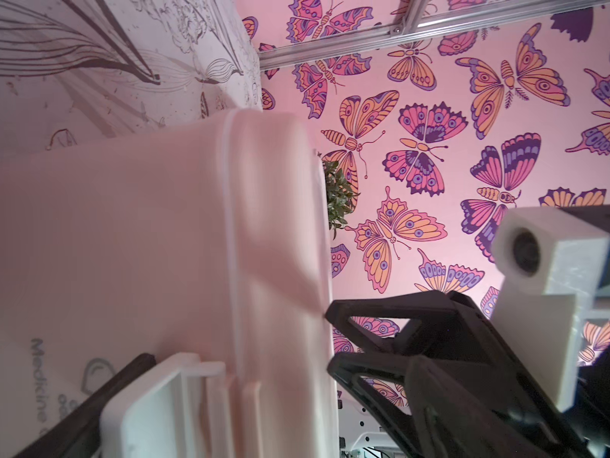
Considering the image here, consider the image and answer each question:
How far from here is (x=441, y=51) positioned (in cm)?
69.6

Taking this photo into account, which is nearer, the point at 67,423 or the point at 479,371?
the point at 67,423

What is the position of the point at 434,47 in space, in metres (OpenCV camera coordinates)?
(0.338, -0.446, 0.696)

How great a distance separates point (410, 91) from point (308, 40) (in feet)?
1.005

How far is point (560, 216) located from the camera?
5.02 inches

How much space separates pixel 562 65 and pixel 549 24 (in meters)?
0.099

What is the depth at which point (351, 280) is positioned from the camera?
74.3 cm

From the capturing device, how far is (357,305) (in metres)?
0.168

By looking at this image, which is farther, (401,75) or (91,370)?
(401,75)

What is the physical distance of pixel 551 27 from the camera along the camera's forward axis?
2.210 ft

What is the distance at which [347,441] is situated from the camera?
41.1 cm

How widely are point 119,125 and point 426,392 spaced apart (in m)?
0.252

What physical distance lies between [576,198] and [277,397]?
2.980 ft

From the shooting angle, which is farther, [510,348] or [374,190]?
[374,190]

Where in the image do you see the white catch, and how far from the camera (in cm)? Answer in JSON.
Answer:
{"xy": [164, 399], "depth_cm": 6.8}

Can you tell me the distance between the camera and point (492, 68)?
27.10 inches

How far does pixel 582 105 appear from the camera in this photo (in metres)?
0.676

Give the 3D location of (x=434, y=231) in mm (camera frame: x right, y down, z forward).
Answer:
(342, 6, 718)
